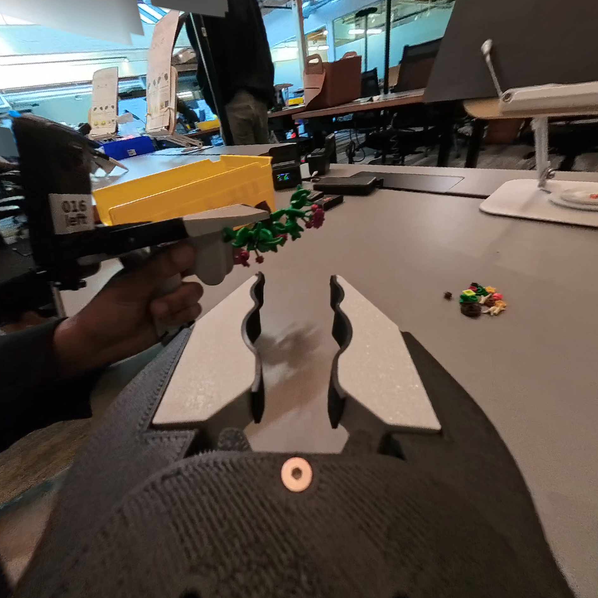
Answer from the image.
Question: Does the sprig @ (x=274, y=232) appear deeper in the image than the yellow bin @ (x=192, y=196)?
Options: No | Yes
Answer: No

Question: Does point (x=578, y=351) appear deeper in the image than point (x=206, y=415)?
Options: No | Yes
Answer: Yes

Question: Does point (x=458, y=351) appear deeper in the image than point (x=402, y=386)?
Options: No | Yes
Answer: Yes

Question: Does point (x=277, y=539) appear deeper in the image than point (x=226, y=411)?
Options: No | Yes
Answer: No

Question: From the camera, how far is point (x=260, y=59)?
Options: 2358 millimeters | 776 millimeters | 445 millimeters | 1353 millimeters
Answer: 1353 millimeters

